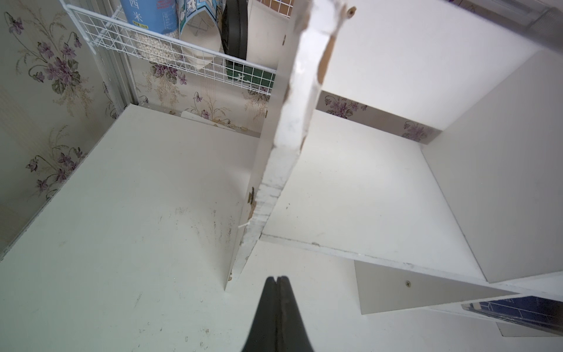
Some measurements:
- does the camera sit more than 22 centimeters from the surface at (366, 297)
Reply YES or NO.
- YES
